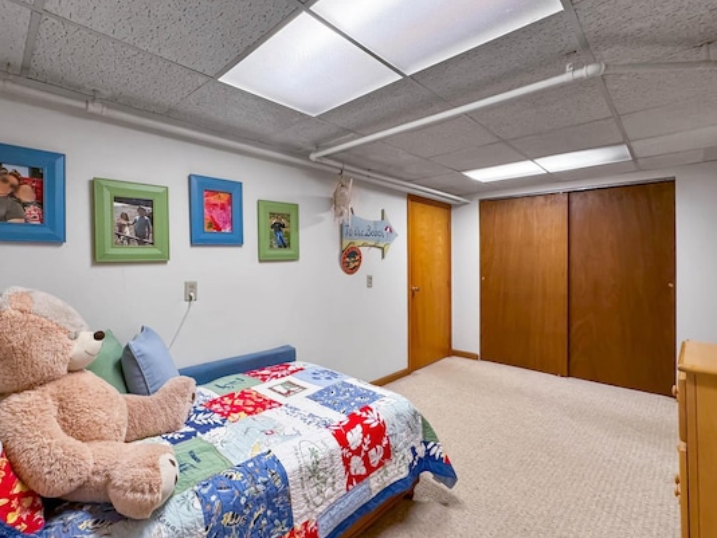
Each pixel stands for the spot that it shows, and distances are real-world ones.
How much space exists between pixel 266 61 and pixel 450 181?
2.87 metres

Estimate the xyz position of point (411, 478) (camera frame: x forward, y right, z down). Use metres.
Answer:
(1.86, 0.27, 1.12)

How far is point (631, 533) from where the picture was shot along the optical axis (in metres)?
1.81

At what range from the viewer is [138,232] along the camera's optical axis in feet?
6.28

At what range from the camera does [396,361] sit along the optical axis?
12.9 ft

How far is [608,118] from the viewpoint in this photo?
229 centimetres

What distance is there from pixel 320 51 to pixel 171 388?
1715 mm

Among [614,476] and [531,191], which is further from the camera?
[531,191]

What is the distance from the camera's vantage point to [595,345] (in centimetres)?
393

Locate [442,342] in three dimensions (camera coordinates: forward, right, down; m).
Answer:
(4.76, 1.11, 1.00)

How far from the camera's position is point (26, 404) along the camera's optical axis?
1.02 meters

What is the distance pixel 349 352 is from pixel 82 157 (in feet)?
8.42

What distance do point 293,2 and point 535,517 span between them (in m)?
2.62

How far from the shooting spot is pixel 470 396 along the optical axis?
137 inches

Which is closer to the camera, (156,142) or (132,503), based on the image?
(132,503)

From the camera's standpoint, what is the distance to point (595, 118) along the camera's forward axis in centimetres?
228

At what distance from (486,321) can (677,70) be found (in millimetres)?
3371

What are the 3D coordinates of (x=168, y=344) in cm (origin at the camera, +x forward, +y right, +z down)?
(206, -121, 47)

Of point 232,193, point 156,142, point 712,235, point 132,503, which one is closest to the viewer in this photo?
point 132,503

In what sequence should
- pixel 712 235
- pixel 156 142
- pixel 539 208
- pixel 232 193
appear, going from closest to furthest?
pixel 156 142, pixel 232 193, pixel 712 235, pixel 539 208

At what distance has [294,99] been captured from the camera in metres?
1.93

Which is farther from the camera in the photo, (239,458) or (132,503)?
(239,458)

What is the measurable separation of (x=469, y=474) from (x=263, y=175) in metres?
2.51
